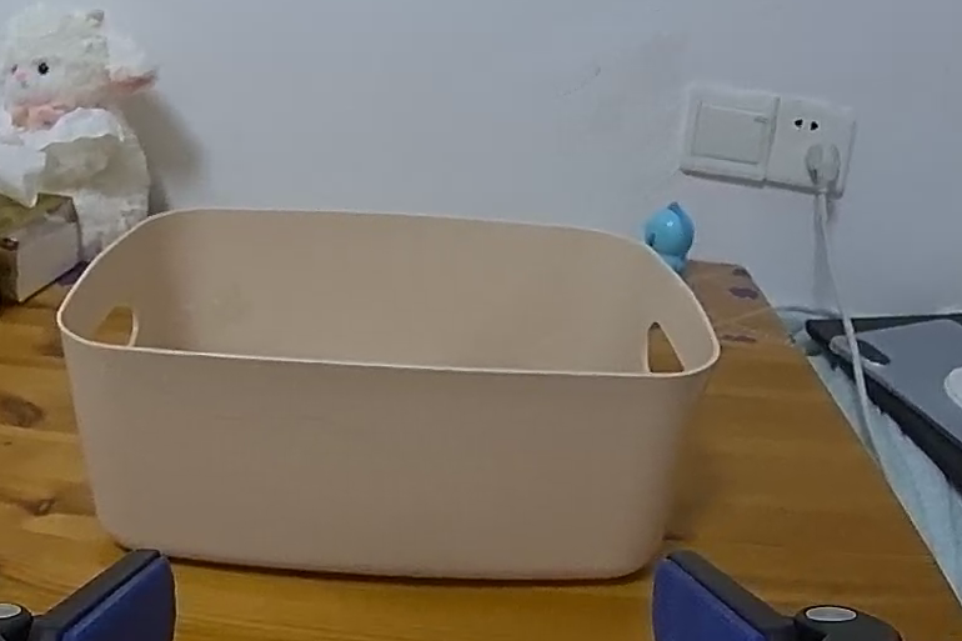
How far is the basket from where the picture was taken? I need it in millimeters. Use a full sentence. The basket sits 369 millimeters from the camera.
Width of the basket please. I need it in millimeters. Use a full sentence. The estimated width of the basket is 264 millimeters.
